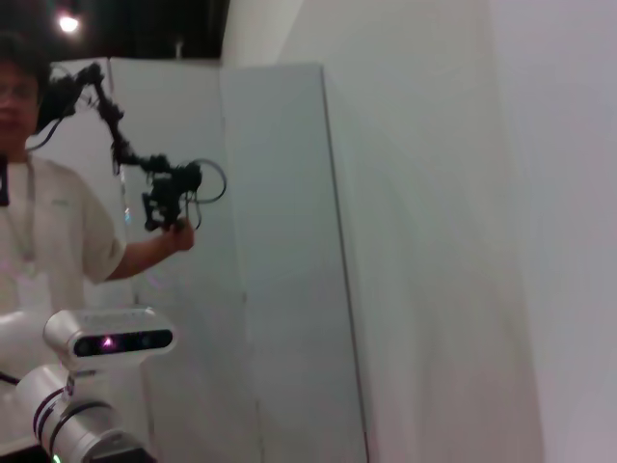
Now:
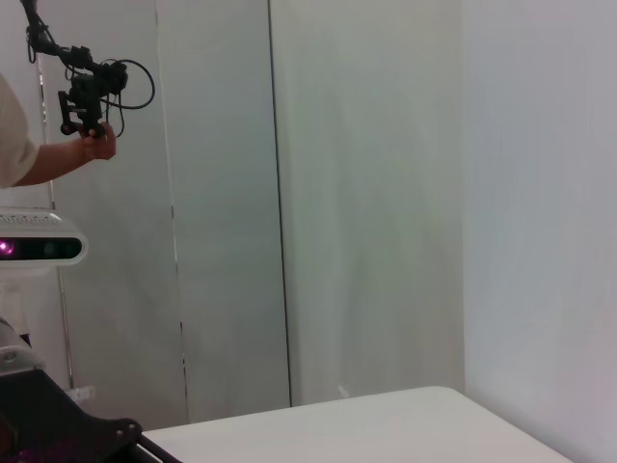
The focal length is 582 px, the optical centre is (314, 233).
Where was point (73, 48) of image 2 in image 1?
[152, 157]
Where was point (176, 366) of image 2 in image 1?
[256, 449]
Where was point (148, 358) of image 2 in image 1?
[228, 442]
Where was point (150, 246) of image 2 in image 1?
[226, 330]
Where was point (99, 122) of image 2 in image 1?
[179, 217]
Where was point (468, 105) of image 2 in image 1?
[517, 191]
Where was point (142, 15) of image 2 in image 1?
[210, 119]
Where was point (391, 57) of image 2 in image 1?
[442, 141]
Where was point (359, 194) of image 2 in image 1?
[422, 270]
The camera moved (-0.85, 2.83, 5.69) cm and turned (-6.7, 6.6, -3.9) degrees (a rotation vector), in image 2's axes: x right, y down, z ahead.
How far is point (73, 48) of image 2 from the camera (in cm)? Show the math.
In image 1: (152, 157)
Lens distortion: small
Corrected for the turn = (152, 157) rotated by (6.7, -6.6, 3.9) degrees = (80, 68)
Shift in y = 68 - 48 = 20 px
Pixels from centre = 68 - 233 = -165 px
Depth = (focal length * move down - pixels from centre * move ahead) / shift = (582 * 2.83 - (-165) * 5.69) / 20 = (1647.06 - (-938.85)) / 20 = 2585.91 / 20 = 129.3 cm
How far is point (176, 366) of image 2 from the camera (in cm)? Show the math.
In image 1: (256, 449)
Lens distortion: small
Corrected for the turn = (256, 449) rotated by (6.7, -6.6, 3.9) degrees = (178, 371)
Shift in y = 371 - 366 = 5 px, too small to triangulate
Estimated depth: about 201.5 cm
